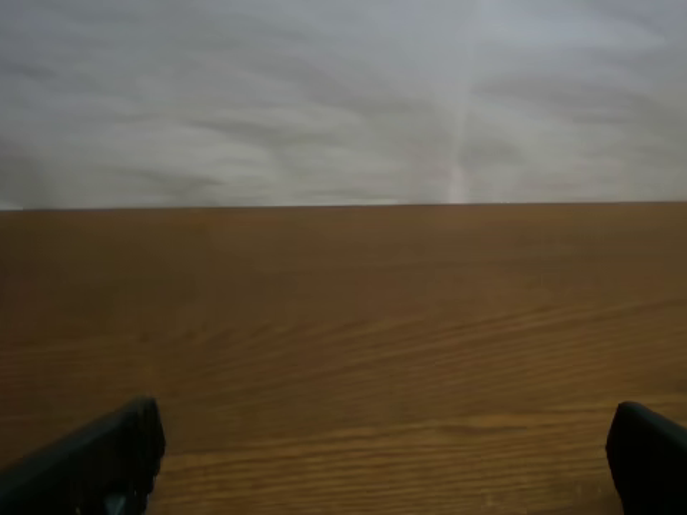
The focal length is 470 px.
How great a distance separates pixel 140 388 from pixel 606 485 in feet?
1.055

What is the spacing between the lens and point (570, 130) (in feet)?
2.110

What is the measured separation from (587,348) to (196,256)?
403 mm

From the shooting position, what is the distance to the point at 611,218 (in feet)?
2.166

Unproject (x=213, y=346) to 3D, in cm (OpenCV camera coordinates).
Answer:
(-10.5, 7.3, 38.8)

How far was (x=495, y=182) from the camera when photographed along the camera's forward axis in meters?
0.670

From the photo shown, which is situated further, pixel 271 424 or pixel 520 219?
pixel 520 219

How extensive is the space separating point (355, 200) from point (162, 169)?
0.254m

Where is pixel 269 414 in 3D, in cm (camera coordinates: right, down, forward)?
(-5.0, 10.9, 32.7)

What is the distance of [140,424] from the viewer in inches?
3.76

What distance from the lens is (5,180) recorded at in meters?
0.584

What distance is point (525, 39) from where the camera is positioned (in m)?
0.574

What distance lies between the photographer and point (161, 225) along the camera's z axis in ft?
1.901

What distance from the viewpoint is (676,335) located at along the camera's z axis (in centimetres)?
41.7

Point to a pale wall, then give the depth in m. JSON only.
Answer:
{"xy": [390, 86], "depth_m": 0.586}

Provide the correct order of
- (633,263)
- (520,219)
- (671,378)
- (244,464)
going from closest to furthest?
(244,464), (671,378), (633,263), (520,219)

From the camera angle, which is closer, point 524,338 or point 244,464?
point 244,464

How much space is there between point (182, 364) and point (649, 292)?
18.66 inches
